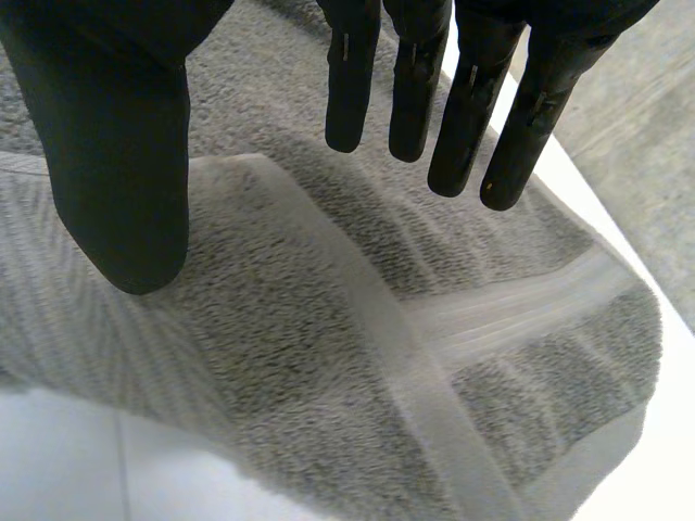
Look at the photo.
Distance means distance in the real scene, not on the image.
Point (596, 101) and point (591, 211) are 14.8 centimeters apart.
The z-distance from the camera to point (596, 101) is 52.6 centimeters.
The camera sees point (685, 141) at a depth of 45.8 centimeters.
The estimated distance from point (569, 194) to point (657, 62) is 18.0 centimeters.
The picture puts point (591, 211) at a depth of 48.8 centimeters.
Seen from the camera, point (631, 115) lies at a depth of 49.7 centimeters.
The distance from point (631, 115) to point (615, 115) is 1.7 centimeters.
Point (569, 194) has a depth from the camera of 48.0 centimeters.
